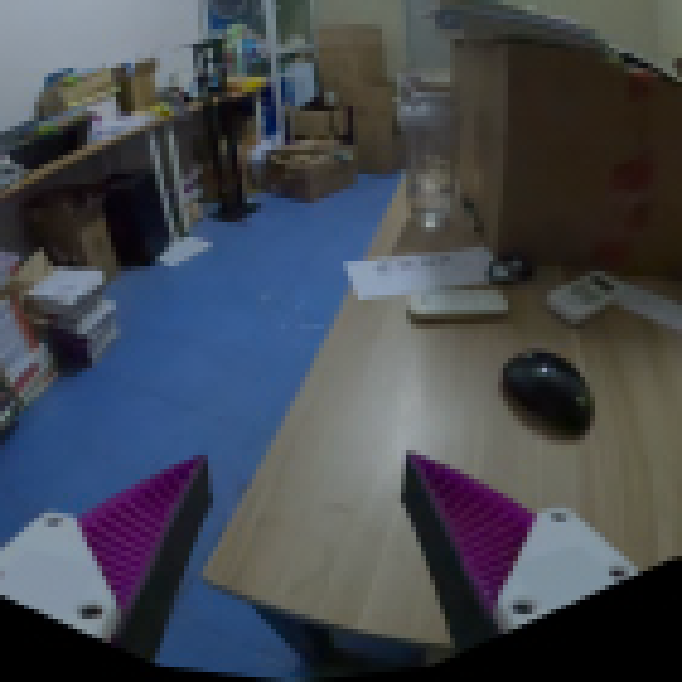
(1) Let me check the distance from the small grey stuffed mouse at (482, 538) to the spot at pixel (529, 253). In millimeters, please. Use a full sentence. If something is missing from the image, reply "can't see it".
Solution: can't see it
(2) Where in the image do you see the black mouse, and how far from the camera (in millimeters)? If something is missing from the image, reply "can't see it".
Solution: (548, 389), 349 millimeters
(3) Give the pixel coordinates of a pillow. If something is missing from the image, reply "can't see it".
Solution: can't see it
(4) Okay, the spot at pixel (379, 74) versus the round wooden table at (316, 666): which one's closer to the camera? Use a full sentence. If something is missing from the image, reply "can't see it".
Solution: can't see it
